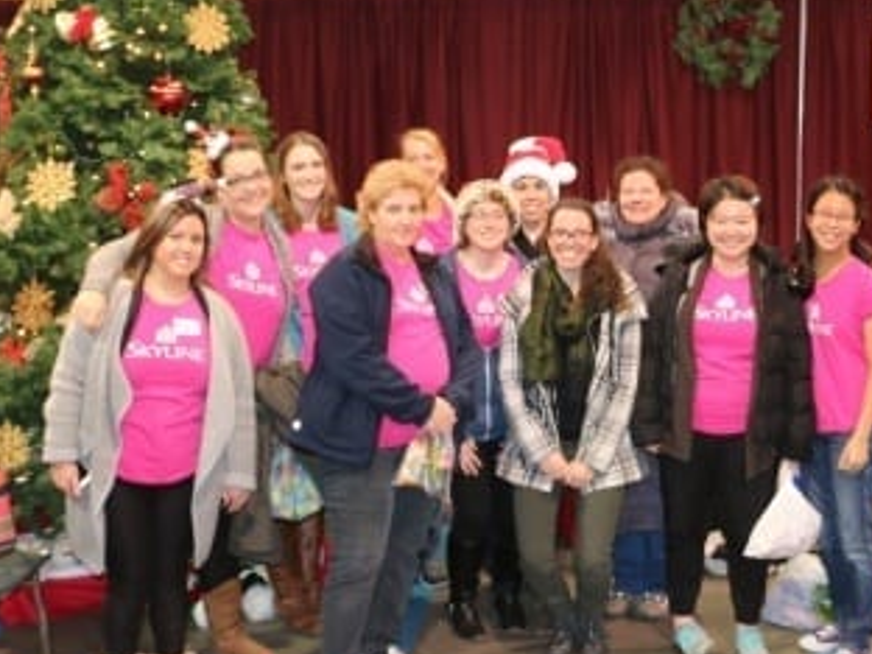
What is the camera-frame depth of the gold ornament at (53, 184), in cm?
459.0
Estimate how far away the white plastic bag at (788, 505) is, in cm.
399.0
